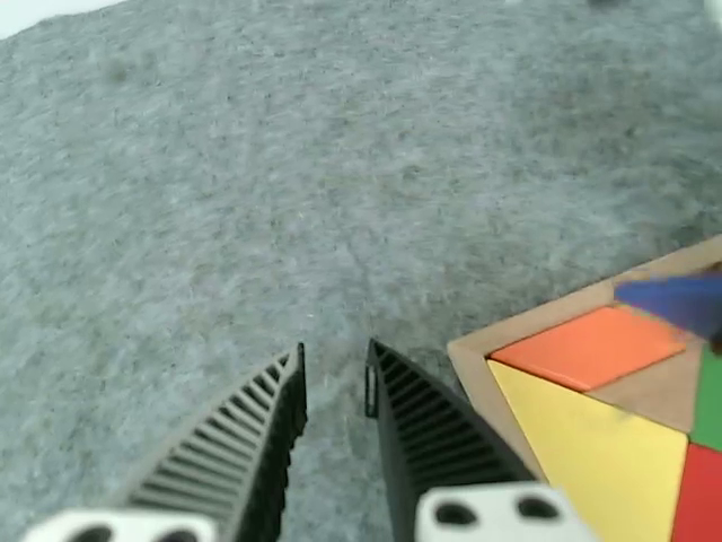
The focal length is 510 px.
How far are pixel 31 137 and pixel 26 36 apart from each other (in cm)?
7.6

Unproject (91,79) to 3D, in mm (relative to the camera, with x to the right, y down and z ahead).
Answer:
(-131, -94, 262)

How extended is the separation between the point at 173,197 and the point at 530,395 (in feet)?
0.534

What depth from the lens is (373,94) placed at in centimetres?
22.7

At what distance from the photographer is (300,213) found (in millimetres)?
210

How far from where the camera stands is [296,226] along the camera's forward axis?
0.209 metres

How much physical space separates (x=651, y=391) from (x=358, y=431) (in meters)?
0.092

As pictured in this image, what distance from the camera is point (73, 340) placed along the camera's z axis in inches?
7.92

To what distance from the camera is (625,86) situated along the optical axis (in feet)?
0.673

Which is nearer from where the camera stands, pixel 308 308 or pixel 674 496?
pixel 674 496

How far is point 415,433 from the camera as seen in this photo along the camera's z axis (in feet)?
0.315

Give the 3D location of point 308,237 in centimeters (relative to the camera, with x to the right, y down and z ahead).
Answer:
(-1.6, -1.1, 20.6)

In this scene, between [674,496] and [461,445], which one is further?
[674,496]

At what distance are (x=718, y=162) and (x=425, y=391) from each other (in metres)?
0.162

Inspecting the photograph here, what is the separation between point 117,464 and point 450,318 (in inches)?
4.99

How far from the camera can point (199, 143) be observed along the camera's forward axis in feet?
0.764

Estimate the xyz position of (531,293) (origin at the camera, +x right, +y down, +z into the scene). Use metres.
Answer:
(0.064, 0.010, 0.180)

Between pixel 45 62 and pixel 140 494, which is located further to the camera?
pixel 45 62

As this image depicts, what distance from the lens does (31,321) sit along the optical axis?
0.207 metres

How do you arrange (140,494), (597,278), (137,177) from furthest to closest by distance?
(137,177), (597,278), (140,494)

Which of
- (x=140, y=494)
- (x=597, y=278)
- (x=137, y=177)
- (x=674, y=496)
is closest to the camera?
(x=140, y=494)

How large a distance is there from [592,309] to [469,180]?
0.217ft

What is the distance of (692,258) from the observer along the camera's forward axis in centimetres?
17.7
